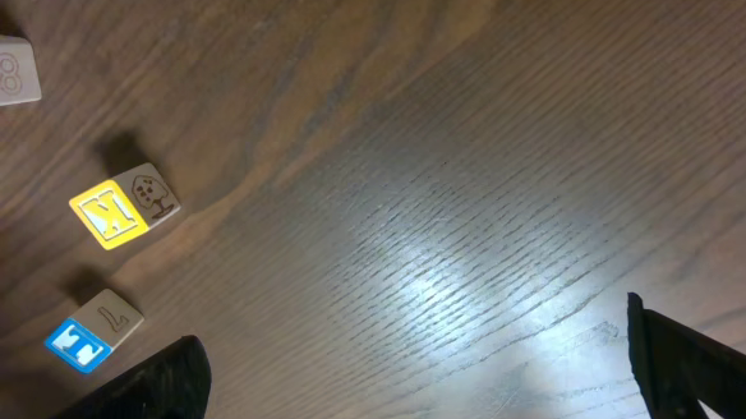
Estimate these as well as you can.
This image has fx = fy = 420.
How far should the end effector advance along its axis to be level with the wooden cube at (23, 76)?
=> approximately 13.9 cm
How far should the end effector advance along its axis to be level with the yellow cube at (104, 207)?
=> approximately 11.2 cm
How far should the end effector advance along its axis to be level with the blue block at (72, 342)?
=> approximately 10.9 cm
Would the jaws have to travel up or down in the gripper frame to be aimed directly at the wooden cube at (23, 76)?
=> up
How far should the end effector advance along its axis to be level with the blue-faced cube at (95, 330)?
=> approximately 11.2 cm
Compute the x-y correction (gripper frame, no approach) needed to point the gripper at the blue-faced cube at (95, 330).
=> 17.9 cm to the left; 9.2 cm down
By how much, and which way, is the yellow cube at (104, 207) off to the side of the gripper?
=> 15.0 cm to the left
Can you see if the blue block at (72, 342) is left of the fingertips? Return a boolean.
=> true
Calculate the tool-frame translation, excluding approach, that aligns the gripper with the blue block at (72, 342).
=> 19.2 cm to the left; 9.9 cm down
